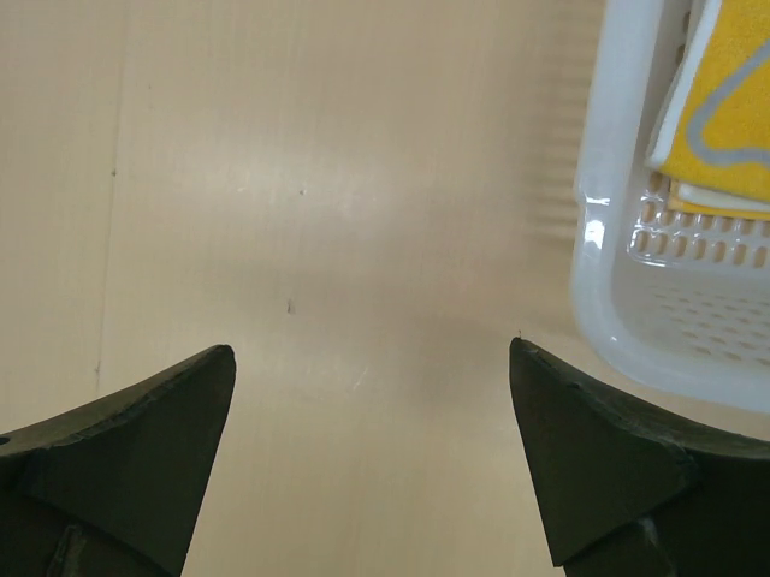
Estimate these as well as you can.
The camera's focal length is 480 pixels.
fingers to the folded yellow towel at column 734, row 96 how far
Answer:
17.7 cm away.
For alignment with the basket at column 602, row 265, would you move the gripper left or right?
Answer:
Right.
